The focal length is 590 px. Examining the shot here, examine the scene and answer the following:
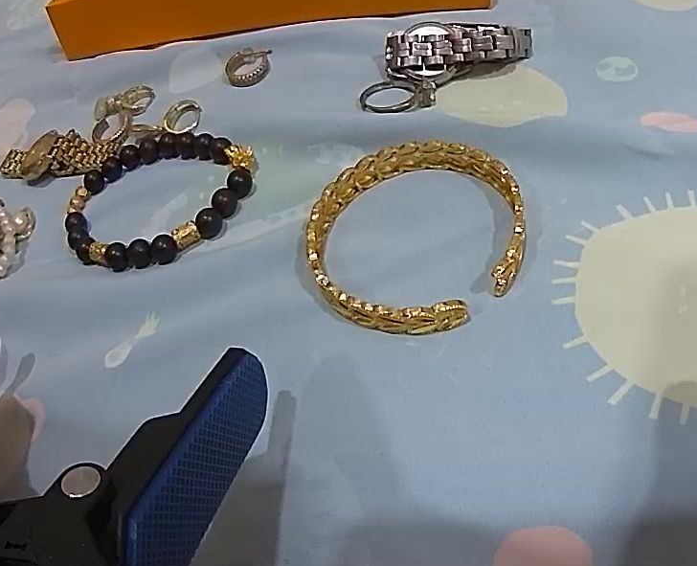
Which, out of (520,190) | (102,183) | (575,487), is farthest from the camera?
(102,183)

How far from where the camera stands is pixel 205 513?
3.77 inches

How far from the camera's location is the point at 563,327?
13.0 centimetres

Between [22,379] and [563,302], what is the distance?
0.152m

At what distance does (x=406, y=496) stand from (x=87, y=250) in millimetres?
119

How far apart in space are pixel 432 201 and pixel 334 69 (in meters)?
0.074

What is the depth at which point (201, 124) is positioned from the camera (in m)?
0.201

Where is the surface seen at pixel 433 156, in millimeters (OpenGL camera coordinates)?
(24, 36, -166)

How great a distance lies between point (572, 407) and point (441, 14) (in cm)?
16.1

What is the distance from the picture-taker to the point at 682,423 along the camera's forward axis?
4.33 inches

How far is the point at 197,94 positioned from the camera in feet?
0.699

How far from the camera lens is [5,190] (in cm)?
21.2

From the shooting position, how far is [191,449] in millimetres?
93

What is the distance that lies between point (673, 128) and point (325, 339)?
0.118 metres

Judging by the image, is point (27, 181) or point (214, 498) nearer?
point (214, 498)

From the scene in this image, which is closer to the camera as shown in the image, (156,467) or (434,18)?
(156,467)

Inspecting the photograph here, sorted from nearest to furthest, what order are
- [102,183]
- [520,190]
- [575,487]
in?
1. [575,487]
2. [520,190]
3. [102,183]

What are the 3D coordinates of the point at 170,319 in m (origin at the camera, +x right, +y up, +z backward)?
(-0.048, -0.011, -0.156)

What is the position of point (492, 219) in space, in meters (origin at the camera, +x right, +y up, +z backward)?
(0.038, 0.017, -0.152)

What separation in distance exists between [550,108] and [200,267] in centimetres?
11.5

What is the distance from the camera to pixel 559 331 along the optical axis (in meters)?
0.130

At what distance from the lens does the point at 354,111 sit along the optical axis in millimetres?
187
